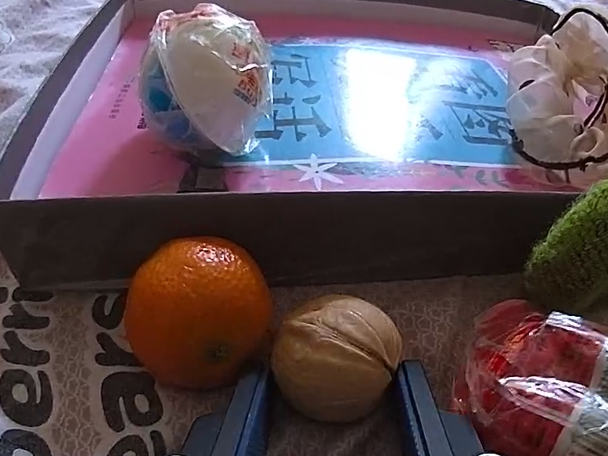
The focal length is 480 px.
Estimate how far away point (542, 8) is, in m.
0.308
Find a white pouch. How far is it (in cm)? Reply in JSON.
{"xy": [581, 98], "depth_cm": 20.1}
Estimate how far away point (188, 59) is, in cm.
14.7
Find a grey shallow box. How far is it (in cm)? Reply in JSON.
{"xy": [127, 246], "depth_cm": 12.7}
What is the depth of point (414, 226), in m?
0.138
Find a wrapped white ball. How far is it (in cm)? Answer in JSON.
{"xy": [207, 78], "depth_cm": 14.8}
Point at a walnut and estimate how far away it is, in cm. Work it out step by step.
Location: (336, 358)
Edges: (305, 416), (361, 298)
Apparent size = sqrt((361 - 305)^2 + (416 - 298)^2) = 131 px
Real size: about 3.2 cm
Depth = focal length * real size / apparent size = 480 * 3.2 / 131 = 11.7 cm
